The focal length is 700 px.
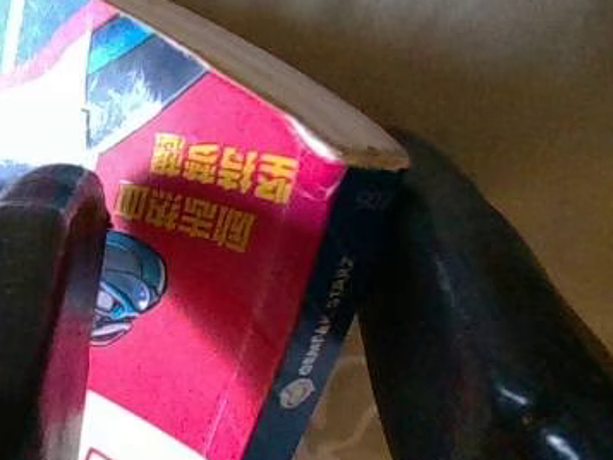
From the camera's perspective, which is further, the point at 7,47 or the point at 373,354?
the point at 7,47

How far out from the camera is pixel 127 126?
10.1cm

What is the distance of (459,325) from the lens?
0.065 metres

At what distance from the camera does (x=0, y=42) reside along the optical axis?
0.374 ft

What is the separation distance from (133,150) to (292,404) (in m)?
0.044

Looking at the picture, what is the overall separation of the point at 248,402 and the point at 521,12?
0.063 metres

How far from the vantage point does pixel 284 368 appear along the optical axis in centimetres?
9.1

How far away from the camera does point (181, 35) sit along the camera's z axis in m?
0.100

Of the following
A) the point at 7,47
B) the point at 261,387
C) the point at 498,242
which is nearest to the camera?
the point at 498,242

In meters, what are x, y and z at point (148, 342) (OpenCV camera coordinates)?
(-0.024, 0.017, 0.103)

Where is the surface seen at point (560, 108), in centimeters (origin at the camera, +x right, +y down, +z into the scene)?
(3.3, -1.6, 9.5)

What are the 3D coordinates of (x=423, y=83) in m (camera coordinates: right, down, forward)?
(0.016, -0.020, 0.098)

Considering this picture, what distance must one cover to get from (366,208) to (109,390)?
5.7cm

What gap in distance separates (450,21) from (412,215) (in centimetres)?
3.3

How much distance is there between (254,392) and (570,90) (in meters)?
0.058

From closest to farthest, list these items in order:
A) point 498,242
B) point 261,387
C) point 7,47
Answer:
point 498,242
point 261,387
point 7,47

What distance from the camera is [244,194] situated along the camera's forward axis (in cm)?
8.8

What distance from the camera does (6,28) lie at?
0.113 meters

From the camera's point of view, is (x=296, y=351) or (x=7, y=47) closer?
(x=296, y=351)

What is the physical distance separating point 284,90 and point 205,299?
0.031 meters

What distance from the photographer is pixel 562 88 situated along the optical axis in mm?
95

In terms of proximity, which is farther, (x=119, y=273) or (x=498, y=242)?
(x=119, y=273)

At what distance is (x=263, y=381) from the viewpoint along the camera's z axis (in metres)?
0.092
